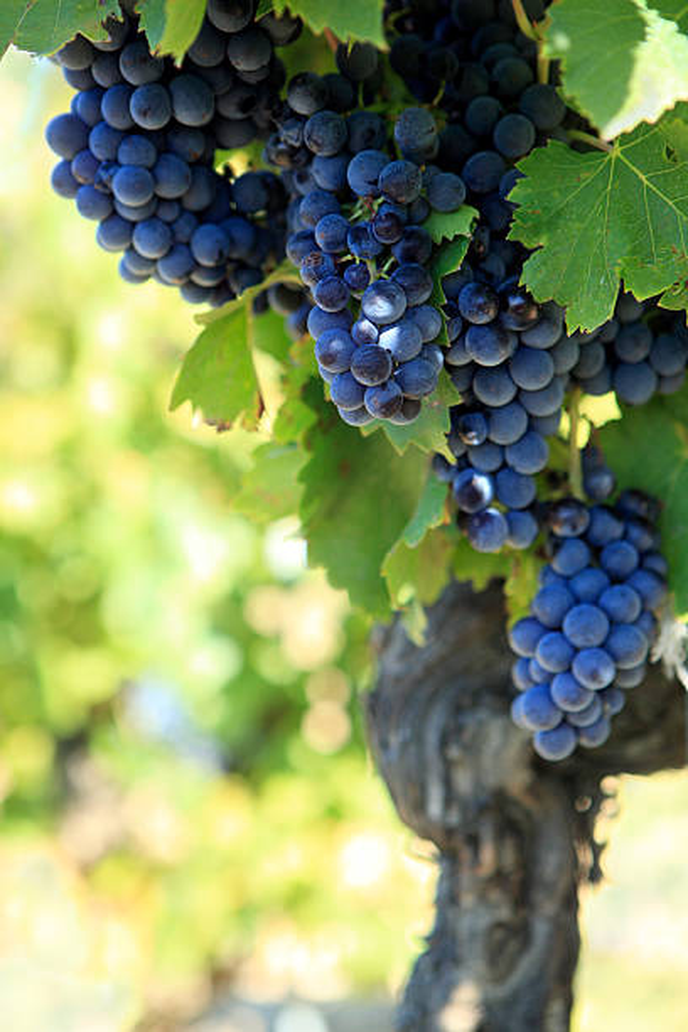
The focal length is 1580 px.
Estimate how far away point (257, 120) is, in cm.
60.2
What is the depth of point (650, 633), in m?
0.628
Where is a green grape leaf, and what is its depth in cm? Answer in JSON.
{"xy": [356, 506], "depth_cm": 65.4}
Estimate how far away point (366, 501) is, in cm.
65.2
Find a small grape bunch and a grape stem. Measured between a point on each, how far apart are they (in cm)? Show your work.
Small grape bunch: pixel (370, 253), depth ≈ 53.2 cm
Grape stem: pixel (574, 447), depth ≈ 63.9 cm
Gap across the image ≈ 10.4 cm
Depth gap = 63.9 − 53.2 = 10.7 cm
Total distance = √(gap across the image² + depth gap²) = √(10.4² + 10.7²) = 14.9 cm
